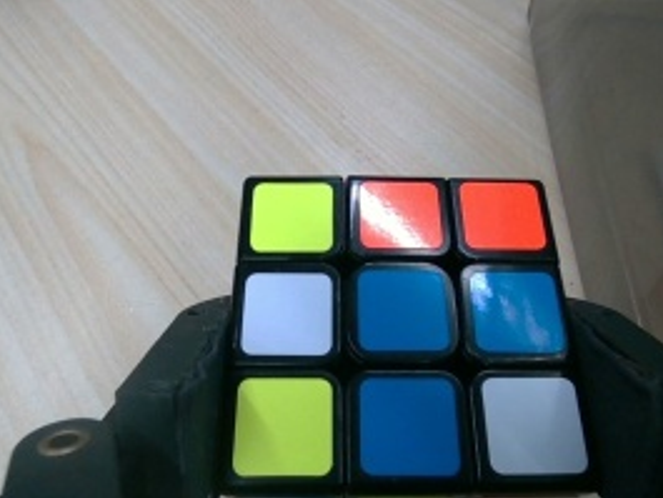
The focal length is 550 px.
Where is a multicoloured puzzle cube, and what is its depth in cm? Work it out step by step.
Position in the image: (406, 404)
Endpoints: (233, 347), (569, 347)
Span in the image = 569 − 233 = 336 px
Actual span ≈ 5.3 cm
Depth = focal length × actual span / span in the image = 550 × 5.3 / 336 = 8.7 cm
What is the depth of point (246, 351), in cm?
8.6
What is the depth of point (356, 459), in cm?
7.8
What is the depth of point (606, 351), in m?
0.079
